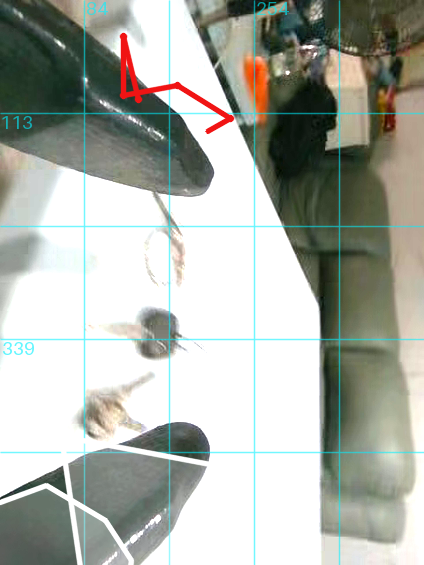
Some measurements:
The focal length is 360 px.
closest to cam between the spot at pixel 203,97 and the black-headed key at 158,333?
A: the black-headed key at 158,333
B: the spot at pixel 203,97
A
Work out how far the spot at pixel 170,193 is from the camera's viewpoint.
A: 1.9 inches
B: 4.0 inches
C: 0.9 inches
B
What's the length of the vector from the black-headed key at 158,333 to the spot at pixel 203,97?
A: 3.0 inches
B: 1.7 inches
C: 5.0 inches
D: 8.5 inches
D
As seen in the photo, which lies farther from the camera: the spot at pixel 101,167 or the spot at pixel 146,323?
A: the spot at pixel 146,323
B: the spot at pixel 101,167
A
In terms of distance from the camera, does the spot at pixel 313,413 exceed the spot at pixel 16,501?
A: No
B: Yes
B
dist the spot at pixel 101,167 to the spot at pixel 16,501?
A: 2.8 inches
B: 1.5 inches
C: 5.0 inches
A
